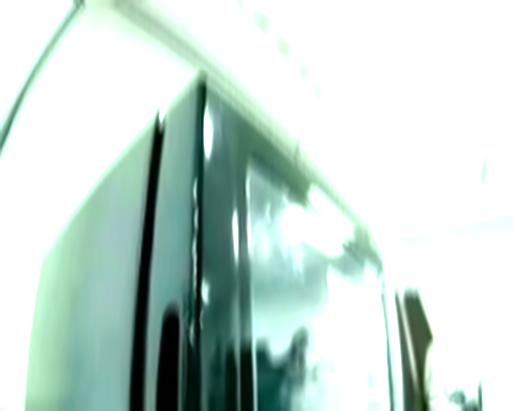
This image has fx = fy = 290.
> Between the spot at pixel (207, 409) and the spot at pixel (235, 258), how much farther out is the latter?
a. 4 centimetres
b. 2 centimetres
a
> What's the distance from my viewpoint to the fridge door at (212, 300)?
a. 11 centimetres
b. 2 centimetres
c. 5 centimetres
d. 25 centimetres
a
